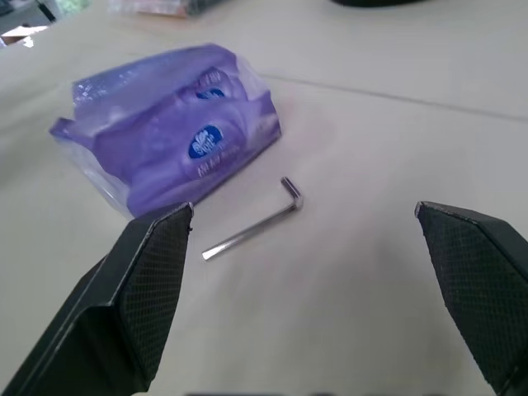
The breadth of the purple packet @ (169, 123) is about fourteen centimetres.
